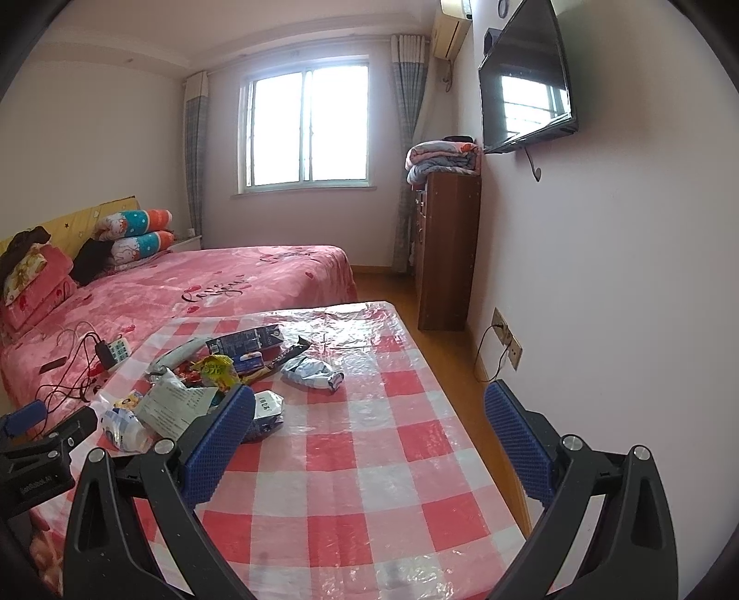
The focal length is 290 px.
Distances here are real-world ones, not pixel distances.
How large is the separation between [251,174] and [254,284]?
2.194m

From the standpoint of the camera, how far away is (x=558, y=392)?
60.6cm

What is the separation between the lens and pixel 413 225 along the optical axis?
2.366 m

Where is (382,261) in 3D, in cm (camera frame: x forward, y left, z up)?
(278.0, -9.6, 43.6)

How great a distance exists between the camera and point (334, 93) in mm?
2232

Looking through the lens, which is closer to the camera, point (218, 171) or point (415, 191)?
point (415, 191)

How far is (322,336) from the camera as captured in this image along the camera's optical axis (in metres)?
0.534

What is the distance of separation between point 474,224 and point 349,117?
1804 millimetres

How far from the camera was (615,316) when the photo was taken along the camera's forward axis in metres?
0.405

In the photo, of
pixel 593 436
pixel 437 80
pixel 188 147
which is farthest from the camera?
pixel 188 147

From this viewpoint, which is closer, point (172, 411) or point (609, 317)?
point (172, 411)

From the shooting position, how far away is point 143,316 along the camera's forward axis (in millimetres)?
824

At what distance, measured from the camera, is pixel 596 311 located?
47.4 cm

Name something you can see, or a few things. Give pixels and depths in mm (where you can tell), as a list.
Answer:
- small wrapper [311, 372]: 401 mm
- wall socket [505, 340]: 1024 mm
- wooden cabinet [445, 249]: 1571 mm
- TV [526, 79]

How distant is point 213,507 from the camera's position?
0.202 meters

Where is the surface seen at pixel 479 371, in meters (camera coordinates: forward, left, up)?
(1.302, -0.520, -0.323)

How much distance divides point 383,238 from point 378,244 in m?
0.068

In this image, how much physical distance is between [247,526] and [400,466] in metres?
0.174
